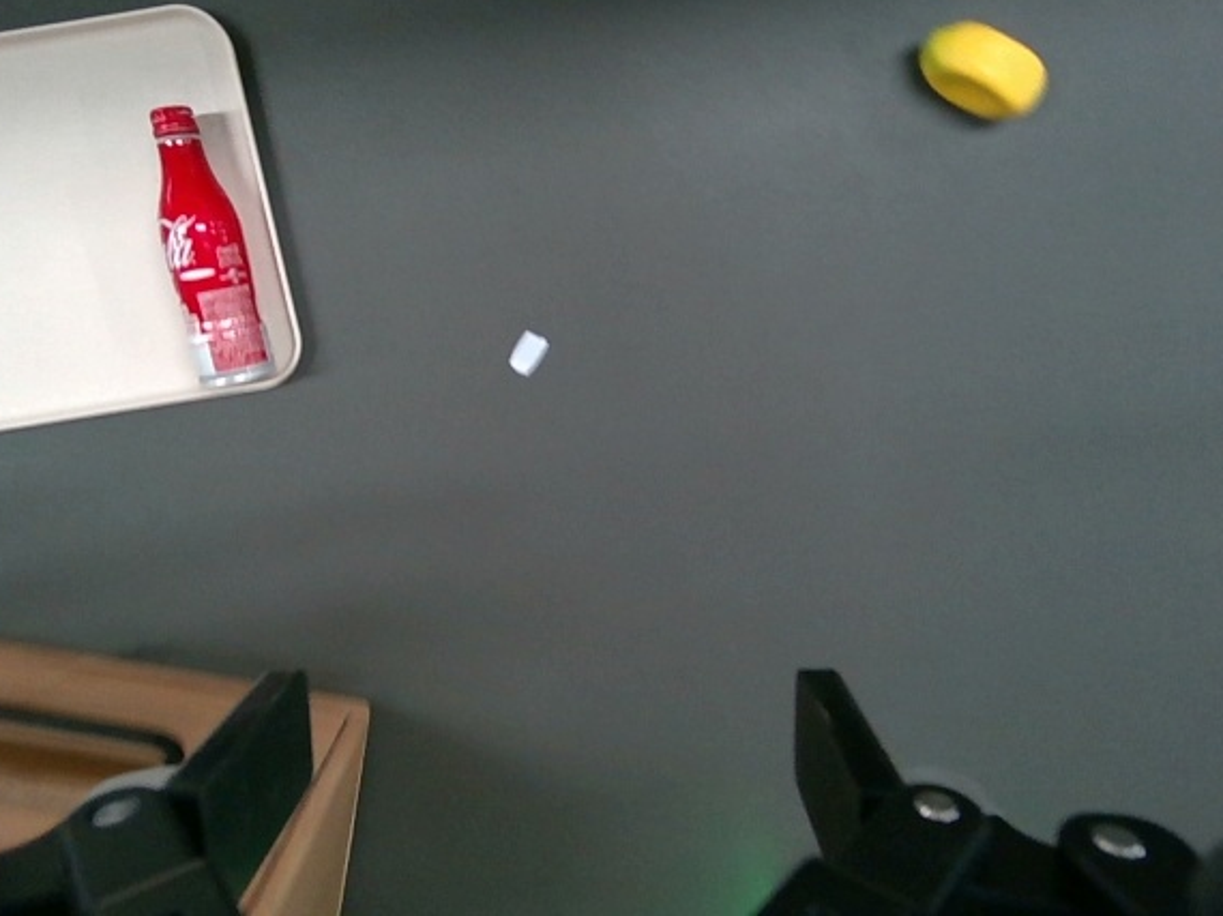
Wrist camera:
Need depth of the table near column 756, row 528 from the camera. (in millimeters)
656mm.
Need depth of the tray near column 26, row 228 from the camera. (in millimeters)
589mm.
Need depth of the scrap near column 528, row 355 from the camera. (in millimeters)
621mm.
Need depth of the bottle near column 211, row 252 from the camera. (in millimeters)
561mm.
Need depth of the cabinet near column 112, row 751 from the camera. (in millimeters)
550mm.
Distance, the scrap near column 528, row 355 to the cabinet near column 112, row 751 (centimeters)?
39cm.
